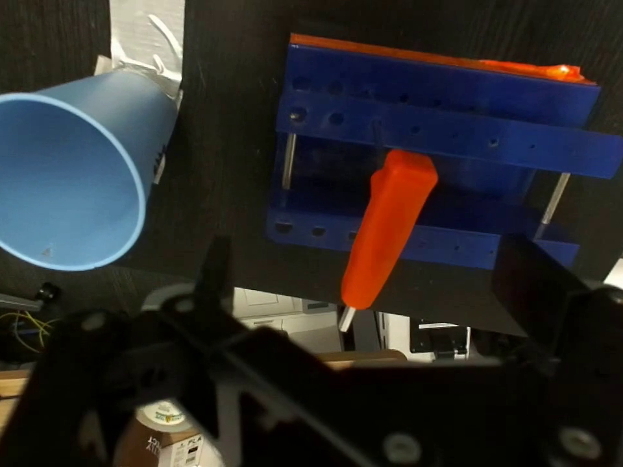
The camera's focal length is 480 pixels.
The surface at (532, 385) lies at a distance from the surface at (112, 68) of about thirty-two centimetres.
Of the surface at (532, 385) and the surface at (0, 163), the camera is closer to the surface at (532, 385).
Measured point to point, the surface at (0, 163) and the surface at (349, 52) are nineteen centimetres apart.
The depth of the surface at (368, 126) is twenty-six centimetres.
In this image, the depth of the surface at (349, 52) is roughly twenty-six centimetres.
